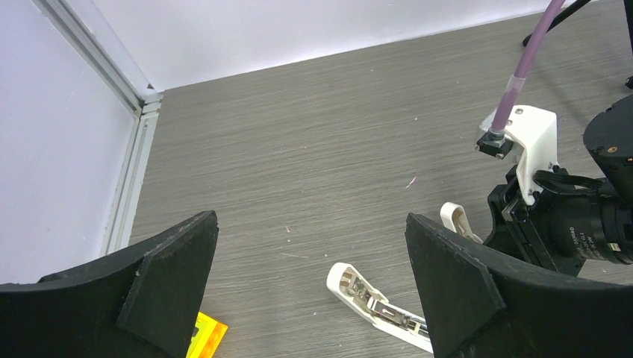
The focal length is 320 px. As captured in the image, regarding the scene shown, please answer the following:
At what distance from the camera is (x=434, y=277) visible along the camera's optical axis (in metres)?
0.114

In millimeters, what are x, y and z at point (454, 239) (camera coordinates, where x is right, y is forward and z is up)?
(46, 106, -19)

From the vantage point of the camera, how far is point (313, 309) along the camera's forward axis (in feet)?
1.259

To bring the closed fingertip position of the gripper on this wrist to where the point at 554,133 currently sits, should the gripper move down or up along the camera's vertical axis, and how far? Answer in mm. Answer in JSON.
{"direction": "up", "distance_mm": 55}

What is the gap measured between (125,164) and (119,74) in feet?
0.606

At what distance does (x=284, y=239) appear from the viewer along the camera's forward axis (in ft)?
1.440

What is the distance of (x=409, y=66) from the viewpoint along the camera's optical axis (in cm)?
58.9

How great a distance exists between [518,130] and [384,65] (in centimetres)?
39.8

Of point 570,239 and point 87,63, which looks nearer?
point 570,239

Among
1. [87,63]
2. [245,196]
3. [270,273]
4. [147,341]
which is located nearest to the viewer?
[147,341]

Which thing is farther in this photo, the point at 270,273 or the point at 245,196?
the point at 245,196

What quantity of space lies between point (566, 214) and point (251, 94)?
0.524 metres

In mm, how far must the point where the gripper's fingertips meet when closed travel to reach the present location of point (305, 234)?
295

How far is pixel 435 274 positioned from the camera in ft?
0.370

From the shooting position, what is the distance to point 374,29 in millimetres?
630

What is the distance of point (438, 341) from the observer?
111 millimetres

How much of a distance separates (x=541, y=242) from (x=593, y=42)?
0.506 m

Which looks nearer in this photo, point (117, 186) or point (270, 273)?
point (270, 273)

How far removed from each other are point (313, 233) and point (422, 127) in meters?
0.241

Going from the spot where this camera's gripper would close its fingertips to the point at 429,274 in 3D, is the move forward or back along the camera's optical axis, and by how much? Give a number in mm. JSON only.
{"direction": "back", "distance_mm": 31}

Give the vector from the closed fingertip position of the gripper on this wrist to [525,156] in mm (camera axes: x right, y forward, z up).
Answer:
(162, 94, 37)

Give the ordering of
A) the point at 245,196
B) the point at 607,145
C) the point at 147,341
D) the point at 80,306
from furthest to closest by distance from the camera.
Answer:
the point at 245,196 → the point at 607,145 → the point at 147,341 → the point at 80,306

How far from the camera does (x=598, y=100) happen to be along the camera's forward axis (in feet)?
1.580

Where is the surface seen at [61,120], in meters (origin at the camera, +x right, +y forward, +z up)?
(-0.400, 0.500, 0.094)

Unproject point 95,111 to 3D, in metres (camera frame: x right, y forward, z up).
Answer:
(-0.401, 0.580, 0.125)

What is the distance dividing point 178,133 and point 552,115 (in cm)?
55.5

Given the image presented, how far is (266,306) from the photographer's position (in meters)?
0.394
